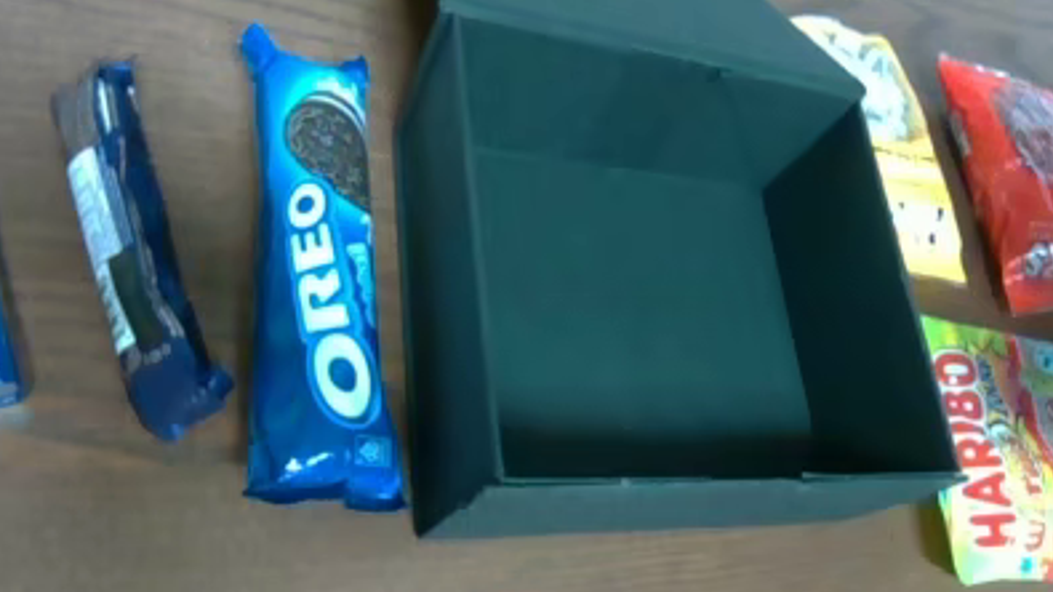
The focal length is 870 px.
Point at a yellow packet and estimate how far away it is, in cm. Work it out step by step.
Location: (923, 209)
Edges: (837, 21), (958, 283)
Size in pixels = √((958 − 837)² + (283 − 21)²) = 289 px
Real size ≈ 17.0 cm
Distance from the camera = focal length × real size ÷ size in pixels = 870 × 17.0 ÷ 289 = 51.2 cm
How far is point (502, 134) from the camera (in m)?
0.386
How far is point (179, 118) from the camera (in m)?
0.346
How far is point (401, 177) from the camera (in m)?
0.374
